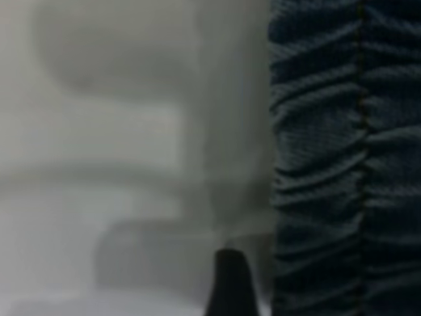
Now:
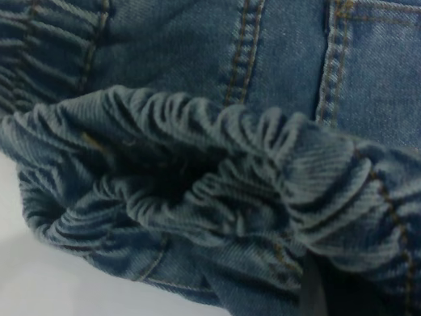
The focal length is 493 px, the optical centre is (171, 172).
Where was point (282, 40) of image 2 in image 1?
out of view
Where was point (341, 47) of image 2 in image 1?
out of view
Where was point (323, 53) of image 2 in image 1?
out of view
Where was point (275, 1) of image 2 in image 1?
out of view
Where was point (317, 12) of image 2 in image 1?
out of view
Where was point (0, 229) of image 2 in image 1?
out of view
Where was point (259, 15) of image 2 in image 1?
out of view
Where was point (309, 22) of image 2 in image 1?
out of view
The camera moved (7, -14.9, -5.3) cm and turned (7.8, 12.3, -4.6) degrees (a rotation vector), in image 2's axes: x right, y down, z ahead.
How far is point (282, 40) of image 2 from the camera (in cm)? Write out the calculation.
Same point in image 1: out of view, so can't triangulate
Estimated depth ≈ 16.5 cm
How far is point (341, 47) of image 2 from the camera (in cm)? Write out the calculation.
Same point in image 1: out of view, so can't triangulate
Estimated depth ≈ 16.5 cm
